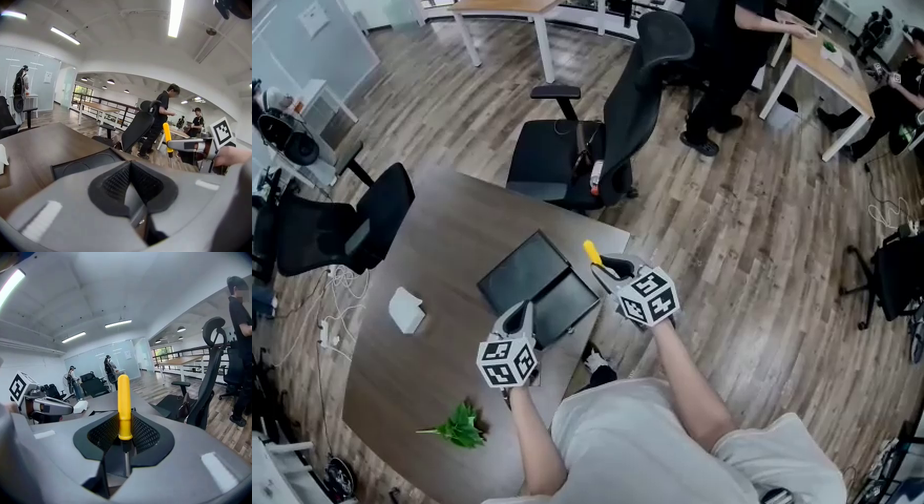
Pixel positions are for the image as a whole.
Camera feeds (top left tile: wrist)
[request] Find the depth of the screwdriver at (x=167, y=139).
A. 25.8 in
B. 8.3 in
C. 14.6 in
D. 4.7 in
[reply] B
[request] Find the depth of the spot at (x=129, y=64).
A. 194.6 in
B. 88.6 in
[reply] B
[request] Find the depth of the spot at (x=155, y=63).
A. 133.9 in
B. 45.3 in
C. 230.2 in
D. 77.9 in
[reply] D
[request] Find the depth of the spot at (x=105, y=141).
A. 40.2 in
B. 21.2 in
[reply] A
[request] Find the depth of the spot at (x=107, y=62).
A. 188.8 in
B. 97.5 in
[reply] B
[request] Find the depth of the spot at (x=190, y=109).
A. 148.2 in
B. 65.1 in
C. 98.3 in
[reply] A
